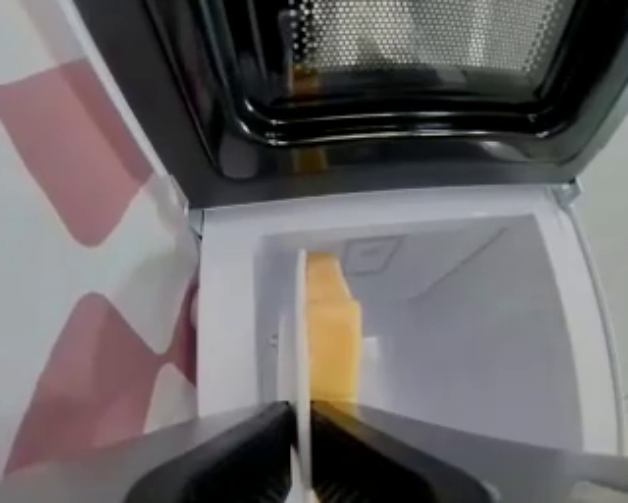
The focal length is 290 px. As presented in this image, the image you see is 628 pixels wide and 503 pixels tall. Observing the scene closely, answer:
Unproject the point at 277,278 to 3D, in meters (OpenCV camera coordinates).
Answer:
(-0.020, 0.015, 0.162)

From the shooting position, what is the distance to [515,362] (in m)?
0.18

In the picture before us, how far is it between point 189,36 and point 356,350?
126 mm

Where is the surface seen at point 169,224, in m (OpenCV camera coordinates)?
(-0.081, -0.015, 0.156)

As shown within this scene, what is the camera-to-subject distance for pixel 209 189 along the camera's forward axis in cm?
13.9

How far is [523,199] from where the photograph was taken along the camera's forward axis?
16.3cm

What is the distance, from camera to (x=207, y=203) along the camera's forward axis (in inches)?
5.78

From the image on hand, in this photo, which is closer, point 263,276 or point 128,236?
point 128,236

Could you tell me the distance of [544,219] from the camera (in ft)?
0.52

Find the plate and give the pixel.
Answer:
[303,354]

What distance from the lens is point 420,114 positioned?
121 mm

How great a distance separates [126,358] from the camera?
106 mm

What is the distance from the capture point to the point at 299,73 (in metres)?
0.11

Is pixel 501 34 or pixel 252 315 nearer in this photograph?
pixel 501 34

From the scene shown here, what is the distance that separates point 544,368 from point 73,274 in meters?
0.25

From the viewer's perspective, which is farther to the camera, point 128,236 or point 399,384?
point 399,384

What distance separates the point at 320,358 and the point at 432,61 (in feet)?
0.42

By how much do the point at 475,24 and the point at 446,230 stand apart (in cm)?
11.4
